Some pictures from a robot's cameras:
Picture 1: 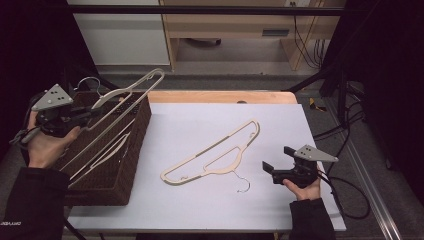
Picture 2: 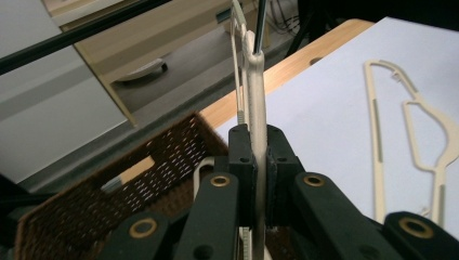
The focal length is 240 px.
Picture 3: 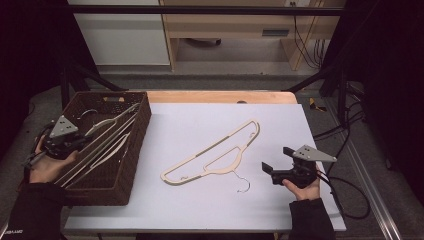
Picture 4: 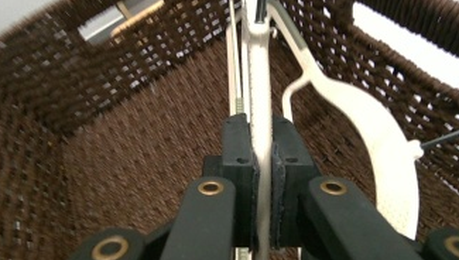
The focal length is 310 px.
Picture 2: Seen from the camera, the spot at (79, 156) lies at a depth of 141 cm.
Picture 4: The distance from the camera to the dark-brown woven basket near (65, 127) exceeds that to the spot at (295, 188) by 23 cm.
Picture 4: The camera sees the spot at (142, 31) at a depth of 29 cm.
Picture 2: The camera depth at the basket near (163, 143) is 35 cm.
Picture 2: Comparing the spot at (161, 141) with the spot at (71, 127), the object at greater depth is the spot at (71, 127).
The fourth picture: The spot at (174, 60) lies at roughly 32 cm from the camera.
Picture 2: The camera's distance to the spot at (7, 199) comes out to 102 cm.
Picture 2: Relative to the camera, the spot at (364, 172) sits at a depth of 36 cm.
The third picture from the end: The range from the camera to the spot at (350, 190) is 35 cm.
